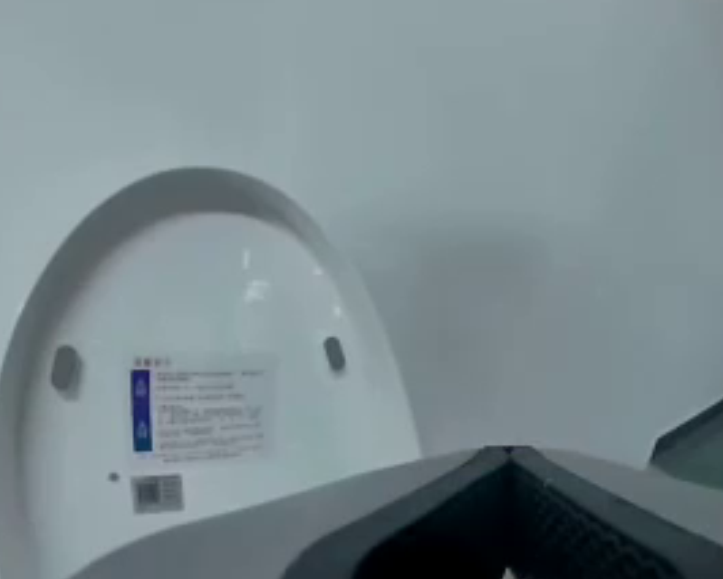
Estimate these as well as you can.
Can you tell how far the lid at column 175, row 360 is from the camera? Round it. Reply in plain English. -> Measured from the camera, the lid at column 175, row 360 is 42 centimetres away.
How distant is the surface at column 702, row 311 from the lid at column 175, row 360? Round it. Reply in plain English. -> The 3D distance between the lid at column 175, row 360 and the surface at column 702, row 311 comes to 130 centimetres.
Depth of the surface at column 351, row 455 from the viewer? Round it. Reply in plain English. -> The surface at column 351, row 455 lies at roughly 50 centimetres from the camera.
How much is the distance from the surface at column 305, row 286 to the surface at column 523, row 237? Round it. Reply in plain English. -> The surface at column 305, row 286 and the surface at column 523, row 237 sit about 36 centimetres from each other.
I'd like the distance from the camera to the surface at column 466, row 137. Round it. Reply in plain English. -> The estimated depth of the surface at column 466, row 137 from the camera is 54 centimetres.
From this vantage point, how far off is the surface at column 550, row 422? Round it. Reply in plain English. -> The surface at column 550, row 422 appears at a camera distance of 78 centimetres.
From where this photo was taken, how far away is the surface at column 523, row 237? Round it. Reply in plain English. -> The surface at column 523, row 237 is at a depth of 62 centimetres.
